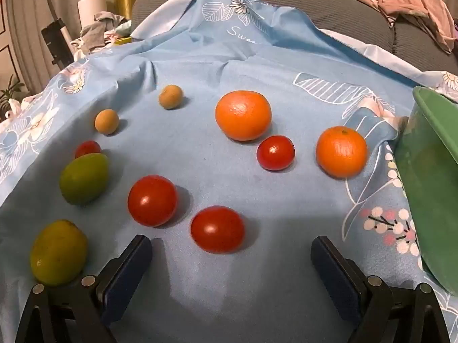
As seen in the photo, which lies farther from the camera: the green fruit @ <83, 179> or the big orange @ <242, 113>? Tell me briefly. Looks like the big orange.
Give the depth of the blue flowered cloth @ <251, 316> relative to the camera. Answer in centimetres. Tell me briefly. Somewhere near 9 cm.
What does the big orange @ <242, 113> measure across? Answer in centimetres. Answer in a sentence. It's about 4 cm across.
